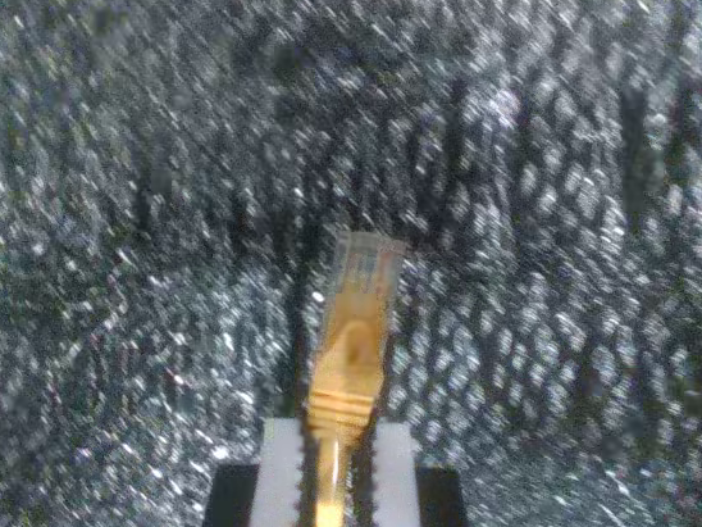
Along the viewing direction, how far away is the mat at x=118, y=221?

8.0 inches

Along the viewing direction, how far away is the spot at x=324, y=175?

8.1 inches

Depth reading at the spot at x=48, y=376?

8.5 inches

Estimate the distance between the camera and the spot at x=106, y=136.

7.7 inches

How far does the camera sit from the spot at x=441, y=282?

8.7 inches

